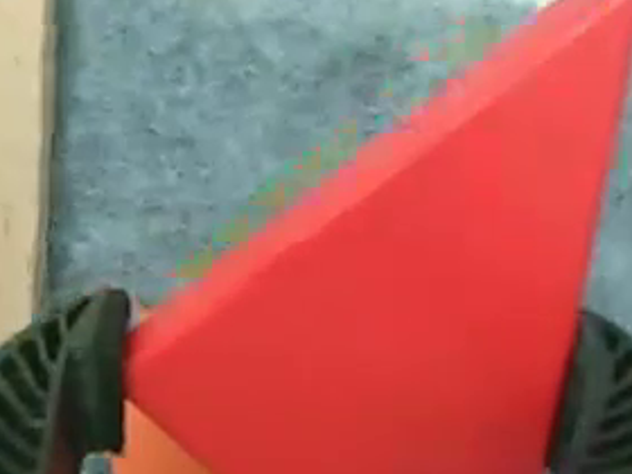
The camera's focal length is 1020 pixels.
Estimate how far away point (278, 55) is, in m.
0.15
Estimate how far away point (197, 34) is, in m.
0.15
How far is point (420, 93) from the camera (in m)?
0.15
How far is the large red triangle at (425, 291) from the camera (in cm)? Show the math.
Real span ≈ 3.8 cm
Edges: (236, 249), (573, 324)
Apparent span = √((573 − 236)² + (324 − 249)²) = 345 px
Distance from the camera = focal length × real span ÷ apparent span = 1020 × 3.8 ÷ 345 = 11.2 cm
